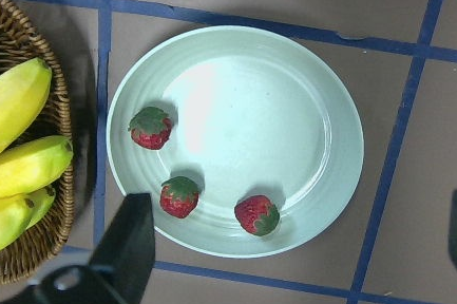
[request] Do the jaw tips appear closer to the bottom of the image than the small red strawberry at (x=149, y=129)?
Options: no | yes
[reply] yes
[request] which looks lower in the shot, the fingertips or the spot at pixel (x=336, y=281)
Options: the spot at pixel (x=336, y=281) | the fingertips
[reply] the spot at pixel (x=336, y=281)
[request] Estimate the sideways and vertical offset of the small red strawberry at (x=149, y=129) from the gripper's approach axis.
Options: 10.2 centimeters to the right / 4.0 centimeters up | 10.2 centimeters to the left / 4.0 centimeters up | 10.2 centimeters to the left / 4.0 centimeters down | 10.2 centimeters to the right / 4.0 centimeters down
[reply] 10.2 centimeters to the left / 4.0 centimeters down
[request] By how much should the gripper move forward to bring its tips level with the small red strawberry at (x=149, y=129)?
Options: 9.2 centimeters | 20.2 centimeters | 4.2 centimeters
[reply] 20.2 centimeters
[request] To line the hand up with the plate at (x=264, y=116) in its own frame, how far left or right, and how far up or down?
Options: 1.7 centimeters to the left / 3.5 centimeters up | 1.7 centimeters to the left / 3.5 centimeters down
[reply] 1.7 centimeters to the left / 3.5 centimeters down
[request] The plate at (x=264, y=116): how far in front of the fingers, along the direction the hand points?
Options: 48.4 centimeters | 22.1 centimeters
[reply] 22.1 centimeters
